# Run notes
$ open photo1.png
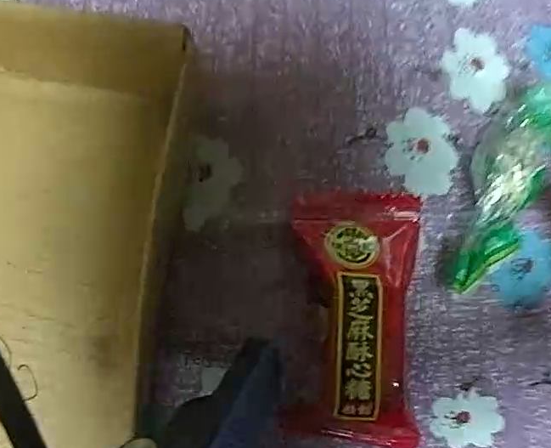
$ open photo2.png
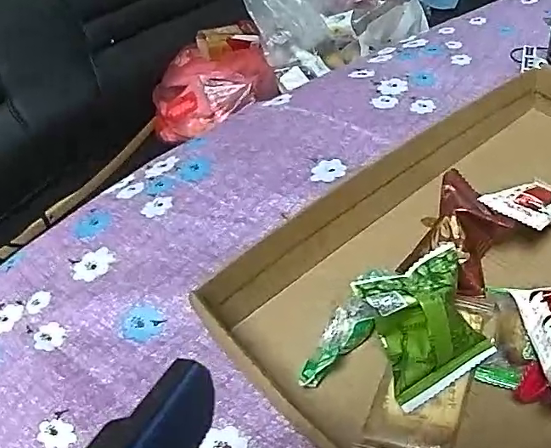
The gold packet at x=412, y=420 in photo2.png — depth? Around 200 millimetres
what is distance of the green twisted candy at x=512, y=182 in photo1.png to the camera Around 123 millimetres
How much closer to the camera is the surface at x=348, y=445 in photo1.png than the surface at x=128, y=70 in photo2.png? 875 millimetres
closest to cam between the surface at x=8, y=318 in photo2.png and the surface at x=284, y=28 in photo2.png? The surface at x=8, y=318 in photo2.png
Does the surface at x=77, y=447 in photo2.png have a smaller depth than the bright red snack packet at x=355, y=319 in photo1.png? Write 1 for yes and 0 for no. 0
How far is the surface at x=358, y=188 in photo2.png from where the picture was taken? Around 281 millimetres
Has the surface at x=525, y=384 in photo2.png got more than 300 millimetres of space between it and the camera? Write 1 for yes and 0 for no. 0
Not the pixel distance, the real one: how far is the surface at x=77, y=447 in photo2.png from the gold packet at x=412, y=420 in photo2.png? Around 153 millimetres
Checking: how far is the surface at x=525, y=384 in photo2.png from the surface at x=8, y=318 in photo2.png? Around 275 millimetres
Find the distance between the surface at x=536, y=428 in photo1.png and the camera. Around 127 millimetres
